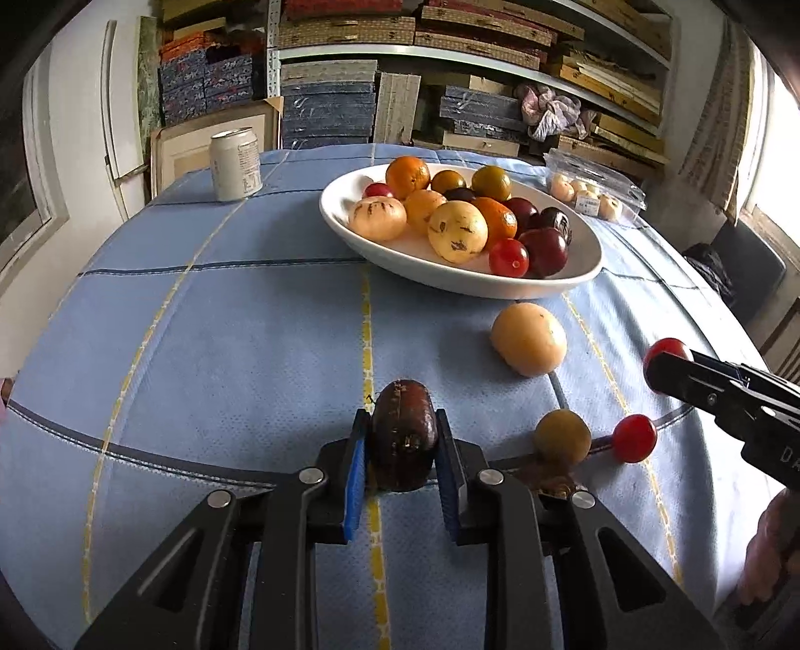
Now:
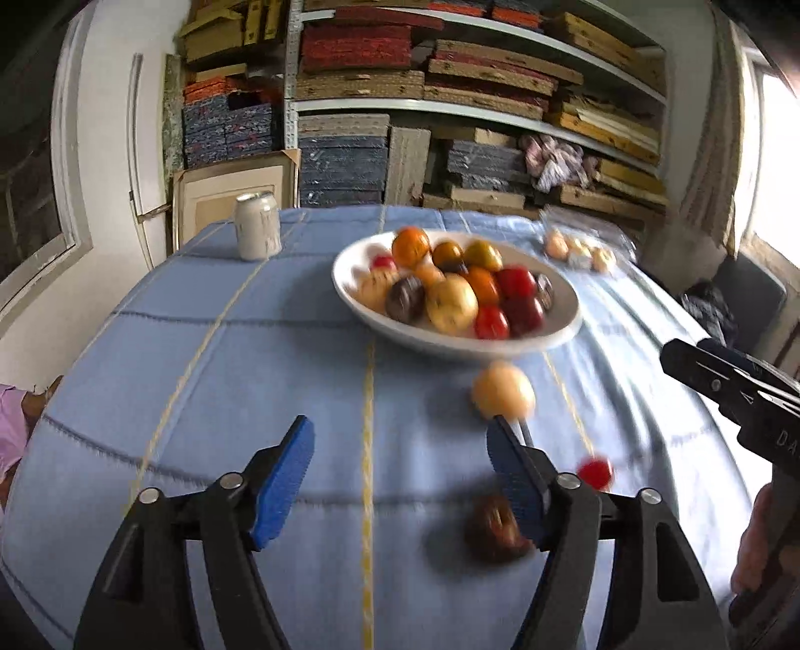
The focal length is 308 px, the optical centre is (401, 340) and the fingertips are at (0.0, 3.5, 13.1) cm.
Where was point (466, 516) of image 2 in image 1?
[497, 493]
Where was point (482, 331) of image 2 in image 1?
[498, 263]
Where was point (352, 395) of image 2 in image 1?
[346, 342]
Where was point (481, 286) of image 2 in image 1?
[492, 213]
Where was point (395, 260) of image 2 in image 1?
[391, 188]
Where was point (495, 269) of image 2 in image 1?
[506, 199]
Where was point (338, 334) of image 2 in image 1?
[326, 269]
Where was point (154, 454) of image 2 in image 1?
[115, 429]
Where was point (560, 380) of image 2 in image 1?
[586, 327]
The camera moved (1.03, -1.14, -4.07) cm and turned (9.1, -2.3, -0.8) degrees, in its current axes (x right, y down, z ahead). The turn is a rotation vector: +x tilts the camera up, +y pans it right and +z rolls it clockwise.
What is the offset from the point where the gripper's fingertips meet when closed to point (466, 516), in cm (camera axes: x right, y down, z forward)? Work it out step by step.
Same point in image 1: (497, 493)
Lens distortion: significant, but it mostly cancels in the depth
Corrected for the turn = (497, 493) rotated by (-9.1, 2.3, 0.8) degrees = (519, 564)
Parallax in x = 519 - 466 = 53 px
Pixels from centre = 519 - 401 = 118 px
Depth = (focal length * move right - pixels from centre * move ahead) / parallax = (308 * 1.03 - 118 * (-4.07)) / 53 = (317.24 - (-480.26)) / 53 = 797.5 / 53 = 15.0 cm
Right of the camera ~ 3.7 cm
Down from the camera ~ 9.9 cm
Offset = (right, down, depth) - fingertips = (3.7, 9.9, 15.0) - (0.0, 3.5, 13.1) = (3.7, 6.4, 1.9) cm
Between the fingers? no
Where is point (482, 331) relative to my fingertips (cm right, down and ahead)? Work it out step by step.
Same point in image 1: (498, 263)
Lens distortion: too large to triangulate
Depth ~ 24.3 cm
Right of the camera ~ 6.6 cm
Down from the camera ~ -0.7 cm
Offset = (right, down, depth) - fingertips = (6.6, -0.7, 24.3) - (0.0, 3.5, 13.1) = (6.6, -4.2, 11.2) cm
Between the fingers? no
